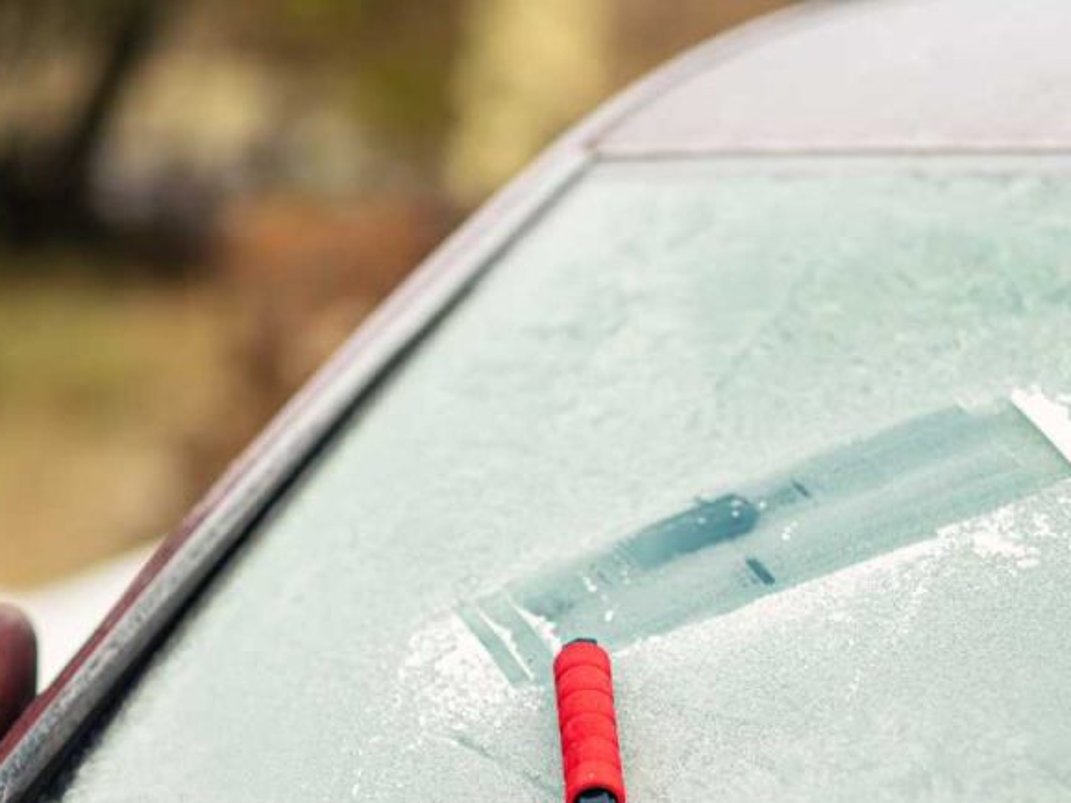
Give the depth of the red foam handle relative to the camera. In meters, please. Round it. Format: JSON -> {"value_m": 1.6}
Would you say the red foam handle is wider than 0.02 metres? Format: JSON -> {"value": true}
